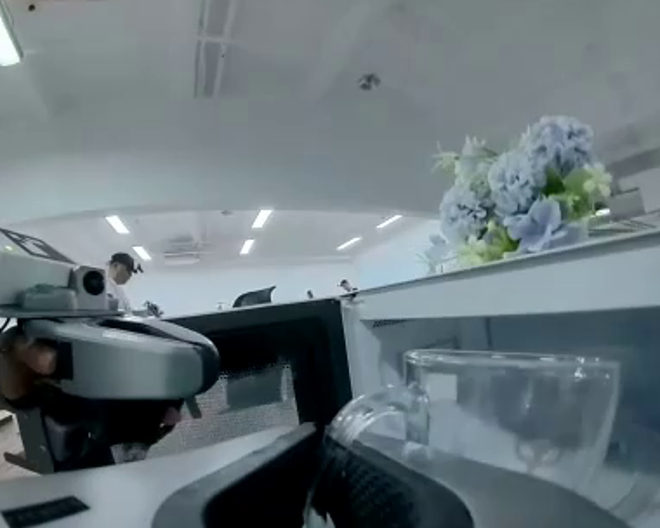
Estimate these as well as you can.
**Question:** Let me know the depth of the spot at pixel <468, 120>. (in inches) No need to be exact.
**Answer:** 125 in.

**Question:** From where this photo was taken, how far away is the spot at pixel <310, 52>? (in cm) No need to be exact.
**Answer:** 230 cm.

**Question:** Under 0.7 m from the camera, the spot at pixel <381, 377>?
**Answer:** Yes.

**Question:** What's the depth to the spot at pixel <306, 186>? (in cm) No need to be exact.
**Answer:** 307 cm.

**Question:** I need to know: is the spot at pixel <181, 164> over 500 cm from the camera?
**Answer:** No.

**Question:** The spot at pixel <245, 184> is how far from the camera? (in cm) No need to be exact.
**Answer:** 280 cm.

